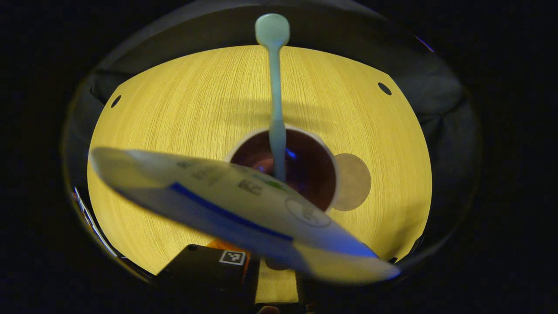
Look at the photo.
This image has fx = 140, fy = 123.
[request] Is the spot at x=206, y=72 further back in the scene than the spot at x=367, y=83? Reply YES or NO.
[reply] NO
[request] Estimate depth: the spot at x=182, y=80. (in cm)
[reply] It's 22.9cm away.
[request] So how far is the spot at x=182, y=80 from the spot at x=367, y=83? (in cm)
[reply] 50.3cm or so.
